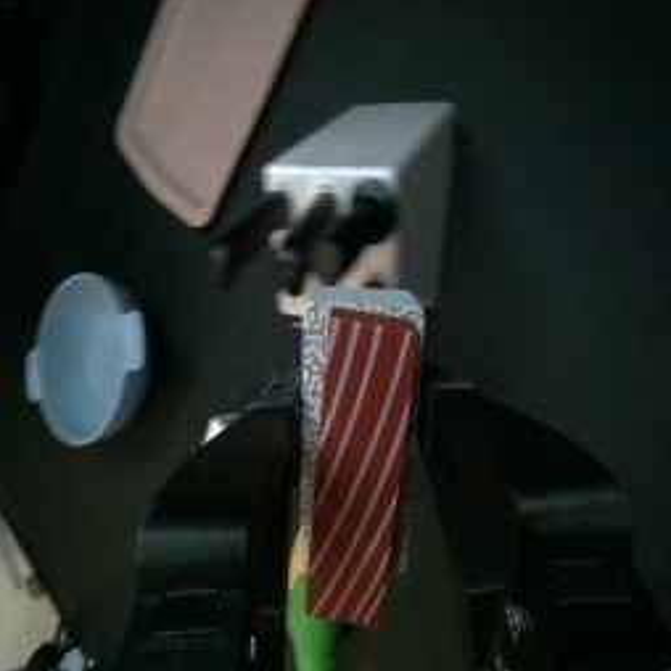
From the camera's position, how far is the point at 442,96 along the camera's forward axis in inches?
12.50

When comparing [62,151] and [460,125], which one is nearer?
[460,125]

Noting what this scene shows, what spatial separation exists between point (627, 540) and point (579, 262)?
0.791ft

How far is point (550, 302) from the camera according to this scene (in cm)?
28.2

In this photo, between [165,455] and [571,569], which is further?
[165,455]

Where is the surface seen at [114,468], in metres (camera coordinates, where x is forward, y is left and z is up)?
(0.445, 0.238, -0.108)

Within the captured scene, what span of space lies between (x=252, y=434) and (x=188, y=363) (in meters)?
0.336

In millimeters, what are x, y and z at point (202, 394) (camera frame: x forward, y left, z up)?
(402, 129, -43)

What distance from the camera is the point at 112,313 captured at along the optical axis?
0.444 meters

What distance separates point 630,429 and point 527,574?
9.60 inches

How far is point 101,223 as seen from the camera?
469mm

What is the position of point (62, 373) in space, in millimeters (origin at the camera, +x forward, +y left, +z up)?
(443, 293, -31)

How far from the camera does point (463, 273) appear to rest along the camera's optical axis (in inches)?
12.07

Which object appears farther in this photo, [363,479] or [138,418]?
[138,418]

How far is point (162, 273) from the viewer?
0.429 metres

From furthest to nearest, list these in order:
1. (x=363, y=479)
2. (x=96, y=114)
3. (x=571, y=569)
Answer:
(x=96, y=114)
(x=363, y=479)
(x=571, y=569)

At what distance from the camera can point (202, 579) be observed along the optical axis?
0.231 feet

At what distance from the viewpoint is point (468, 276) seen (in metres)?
0.305

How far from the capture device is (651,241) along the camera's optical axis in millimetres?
260

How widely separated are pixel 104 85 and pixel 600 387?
0.546 metres

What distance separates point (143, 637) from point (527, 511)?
6.6cm

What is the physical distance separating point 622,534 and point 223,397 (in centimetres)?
35.7

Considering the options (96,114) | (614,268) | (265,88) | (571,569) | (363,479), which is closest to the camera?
(571,569)
